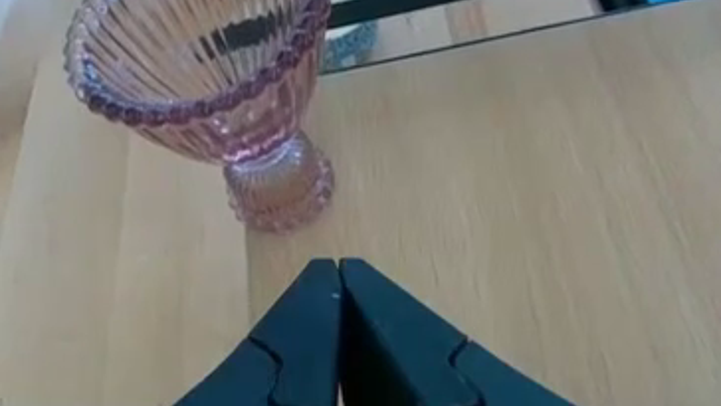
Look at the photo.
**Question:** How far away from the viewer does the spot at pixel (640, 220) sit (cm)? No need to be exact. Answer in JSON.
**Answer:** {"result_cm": 20}

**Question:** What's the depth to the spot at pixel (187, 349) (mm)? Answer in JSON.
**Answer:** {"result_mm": 361}

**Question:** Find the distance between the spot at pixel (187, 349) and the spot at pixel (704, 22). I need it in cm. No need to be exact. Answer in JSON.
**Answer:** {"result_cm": 29}

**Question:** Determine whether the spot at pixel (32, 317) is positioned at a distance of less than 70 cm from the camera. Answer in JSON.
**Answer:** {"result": true}

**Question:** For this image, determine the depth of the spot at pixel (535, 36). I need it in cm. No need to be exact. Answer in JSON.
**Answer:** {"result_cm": 25}

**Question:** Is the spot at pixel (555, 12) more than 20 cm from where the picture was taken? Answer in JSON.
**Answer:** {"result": true}

